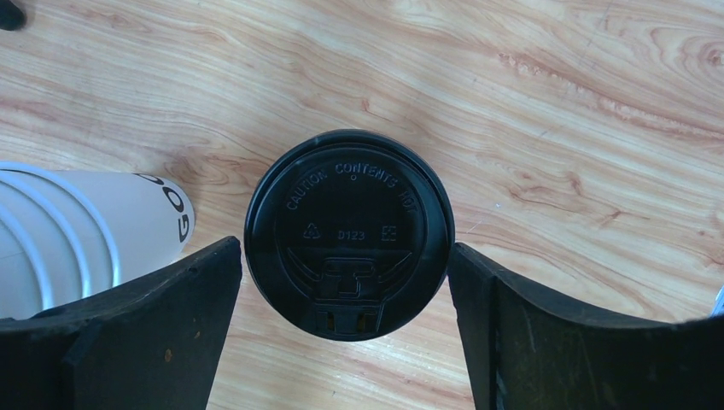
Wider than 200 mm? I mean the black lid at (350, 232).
No.

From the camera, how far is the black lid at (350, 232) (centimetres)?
14.5 cm.

